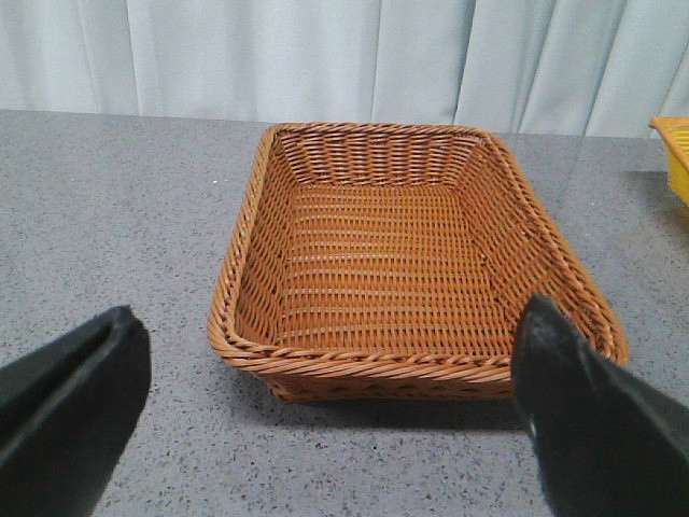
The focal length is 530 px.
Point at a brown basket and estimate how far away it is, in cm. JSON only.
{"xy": [393, 247], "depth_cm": 47.1}
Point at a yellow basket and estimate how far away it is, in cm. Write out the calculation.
Position in the image: (673, 128)
Edge pixels: (669, 116), (669, 185)
Apparent size = 185 − 116 = 69 px
Real size ≈ 7.6 cm
Distance = focal length × real size / apparent size = 530 × 7.6 / 69 = 58.4 cm
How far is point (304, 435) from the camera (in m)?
0.316
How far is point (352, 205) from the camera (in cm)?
52.9
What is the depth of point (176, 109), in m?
0.711
